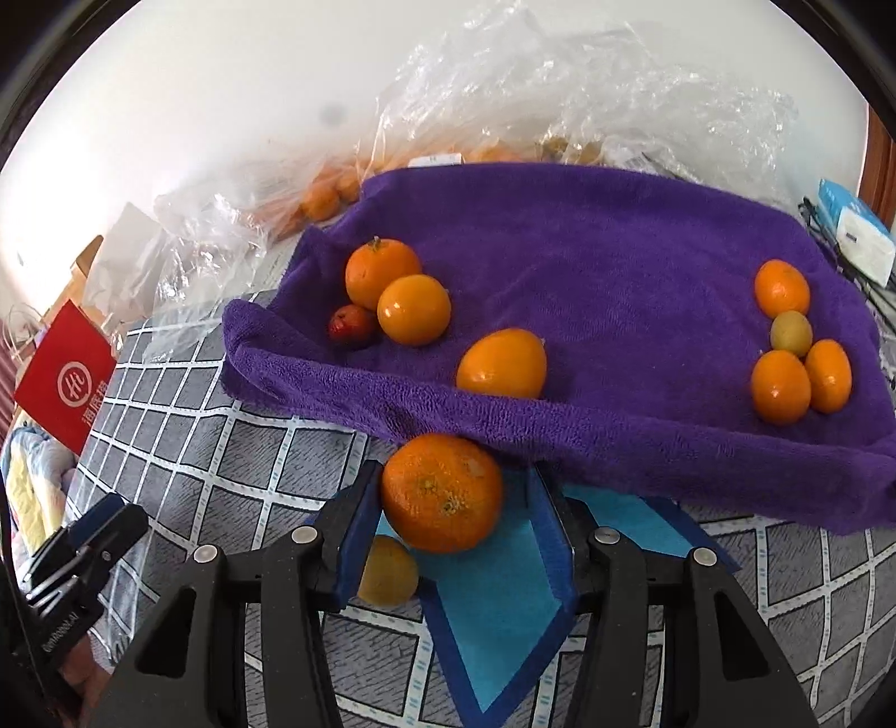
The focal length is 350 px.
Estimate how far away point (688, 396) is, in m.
0.123
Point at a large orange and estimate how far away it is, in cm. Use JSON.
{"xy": [442, 493], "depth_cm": 9.7}
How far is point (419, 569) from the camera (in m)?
0.110
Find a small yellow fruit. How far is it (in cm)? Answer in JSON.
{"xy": [388, 570], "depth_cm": 9.7}
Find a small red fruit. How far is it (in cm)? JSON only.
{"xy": [350, 325], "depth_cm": 16.3}
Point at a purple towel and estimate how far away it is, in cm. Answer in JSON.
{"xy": [616, 252], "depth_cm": 18.3}
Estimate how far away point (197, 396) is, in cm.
18.5
